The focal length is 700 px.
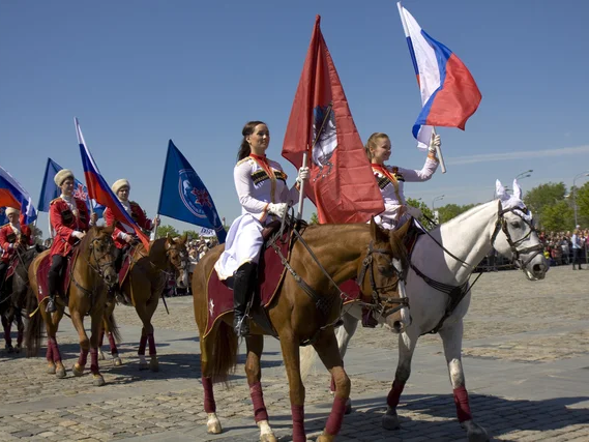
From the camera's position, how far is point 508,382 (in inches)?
364

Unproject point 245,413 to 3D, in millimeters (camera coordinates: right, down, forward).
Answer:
(-562, 2224, 8071)

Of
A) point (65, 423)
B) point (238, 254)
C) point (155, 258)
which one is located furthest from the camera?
point (155, 258)

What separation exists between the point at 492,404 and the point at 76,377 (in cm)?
668

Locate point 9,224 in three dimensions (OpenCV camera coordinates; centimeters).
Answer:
(-620, 7, 1523)

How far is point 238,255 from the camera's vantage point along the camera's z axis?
262 inches

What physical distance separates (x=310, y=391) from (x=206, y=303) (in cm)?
247

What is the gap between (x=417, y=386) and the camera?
9.30 metres

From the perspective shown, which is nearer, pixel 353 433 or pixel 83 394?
pixel 353 433

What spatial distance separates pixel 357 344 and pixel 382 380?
13.3 ft

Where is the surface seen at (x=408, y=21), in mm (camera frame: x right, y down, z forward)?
(1689, -2964, 10366)

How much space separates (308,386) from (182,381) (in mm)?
2133

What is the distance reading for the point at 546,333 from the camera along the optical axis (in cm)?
1393

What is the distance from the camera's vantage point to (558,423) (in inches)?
277

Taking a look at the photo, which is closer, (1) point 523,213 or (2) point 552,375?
(1) point 523,213

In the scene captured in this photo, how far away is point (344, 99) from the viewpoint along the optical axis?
7.41m

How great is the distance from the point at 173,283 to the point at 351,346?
18.8 meters

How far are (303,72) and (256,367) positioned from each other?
3.12 meters

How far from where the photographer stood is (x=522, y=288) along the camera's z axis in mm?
28649

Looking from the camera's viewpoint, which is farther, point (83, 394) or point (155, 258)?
point (155, 258)

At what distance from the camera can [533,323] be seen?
52.0ft

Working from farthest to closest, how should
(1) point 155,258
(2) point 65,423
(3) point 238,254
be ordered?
(1) point 155,258 > (2) point 65,423 > (3) point 238,254

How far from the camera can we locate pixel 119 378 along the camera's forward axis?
11.1m
